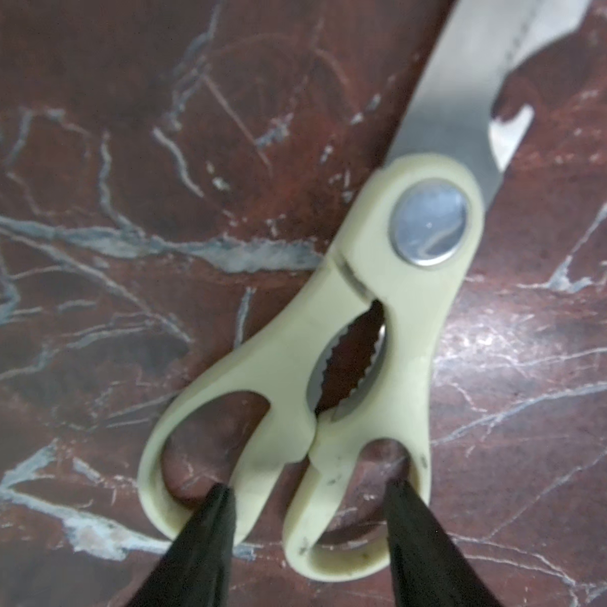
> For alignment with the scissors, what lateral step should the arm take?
right: 1.9 centimeters
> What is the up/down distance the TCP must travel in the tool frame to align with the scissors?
up: 6.8 centimeters
